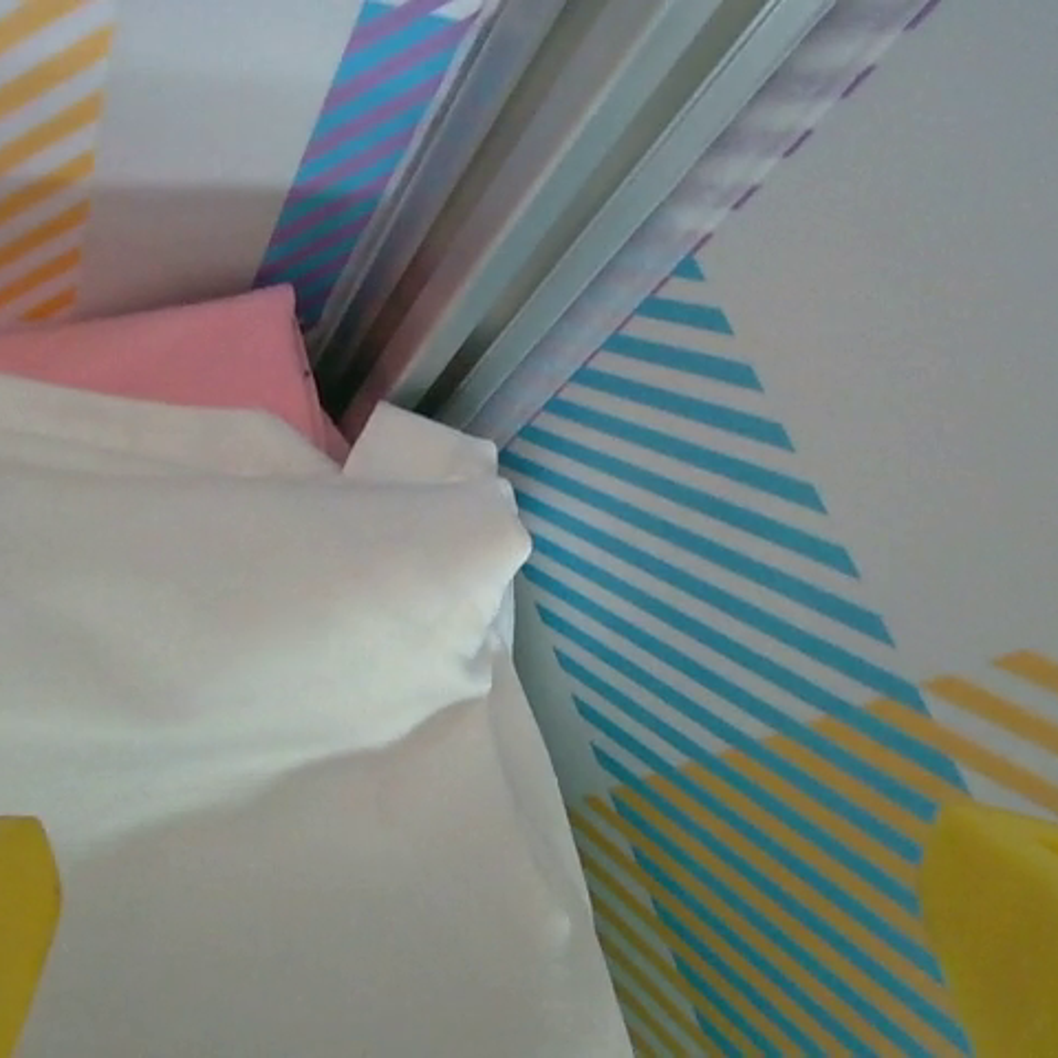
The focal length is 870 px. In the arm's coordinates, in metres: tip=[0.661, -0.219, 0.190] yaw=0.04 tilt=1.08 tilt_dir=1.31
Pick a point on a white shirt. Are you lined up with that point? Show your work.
White shirt: at (150, 664)
Going straight down, the gripper lands at: (257, 940)
Error right in the picture ≈ -0.029 m
Error up in the picture ≈ 0.044 m
Picture right, in the arm's axes = (cos(yaw), sin(yaw)) = (cos(0.04), sin(0.04)) = (0.999, 0.040)
Picture up, in the arm's axes = (-sin(yaw), cos(yaw)) = (-0.040, 0.999)
Move = error right × picture right + error up × picture up = -0.029 × (0.999, 0.040) + 0.044 × (-0.040, 0.999) = (-0.031, 0.043) m
New position = tip + move = (0.661, -0.219) + (-0.031, 0.043) = (0.630, -0.176) m
Length of the move = √((-0.031)² + 0.043²) = 0.053 m
Lined up (within 0.02 m)? 0.053 ≥ 0.02, so no
